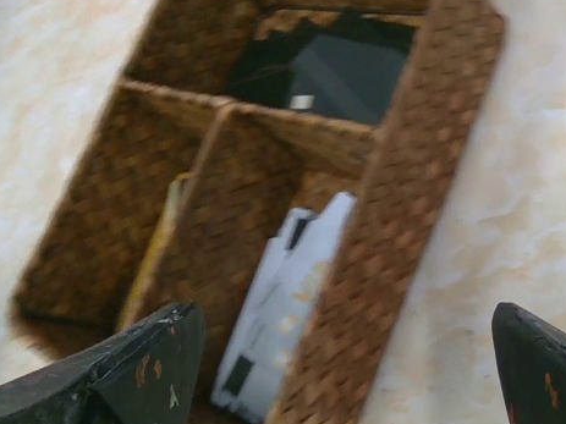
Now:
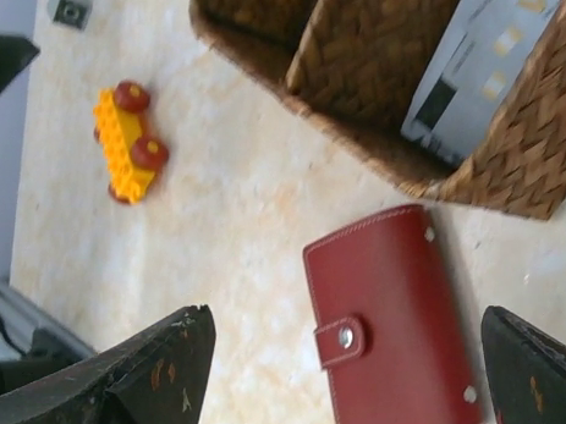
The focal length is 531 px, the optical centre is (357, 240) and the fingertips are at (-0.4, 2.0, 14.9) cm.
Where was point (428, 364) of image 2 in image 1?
out of view
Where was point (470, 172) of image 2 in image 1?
out of view
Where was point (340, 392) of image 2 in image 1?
out of view
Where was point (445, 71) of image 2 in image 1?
[244, 347]
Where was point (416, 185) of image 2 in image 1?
out of view
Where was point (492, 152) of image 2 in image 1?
out of view
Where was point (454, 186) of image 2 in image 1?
out of view
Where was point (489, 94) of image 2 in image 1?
[280, 365]
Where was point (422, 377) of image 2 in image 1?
out of view
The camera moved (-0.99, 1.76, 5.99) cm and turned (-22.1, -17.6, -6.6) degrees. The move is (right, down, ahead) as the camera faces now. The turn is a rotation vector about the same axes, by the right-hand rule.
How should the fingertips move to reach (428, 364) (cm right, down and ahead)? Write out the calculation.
Same point in image 1: out of view, so can't triangulate
Depth by eye ≈ 23.0 cm
Right of the camera = (x − centre x) × depth ÷ focal length = (428 − 357) × 23.0 ÷ 531 = 3.1 cm
Down from the camera = (y − centre y) × depth ÷ focal length = (364 − 240) × 23.0 ÷ 531 = 5.4 cm
From the fingertips = (right, down, depth) − fingertips = (3.1, 5.4, 23.0) − (-0.4, 2.0, 14.9) = (3.5, 3.4, 8.1) cm
If I closed now, would that point be between the fingertips? no
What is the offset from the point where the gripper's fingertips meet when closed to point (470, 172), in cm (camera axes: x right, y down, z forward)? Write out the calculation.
Same point in image 1: out of view, so can't triangulate
Depth by eye ≈ 15.5 cm
Right of the camera = (x − centre x) × depth ÷ focal length = (470 − 357) × 15.5 ÷ 531 = 3.3 cm
Down from the camera = (y − centre y) × depth ÷ focal length = (172 − 240) × 15.5 ÷ 531 = -2.0 cm
From the fingertips = (right, down, depth) − fingertips = (3.3, -2.0, 15.5) − (-0.4, 2.0, 14.9) = (3.7, -4.0, 0.6) cm
If I closed now, would that point be between the fingertips? no
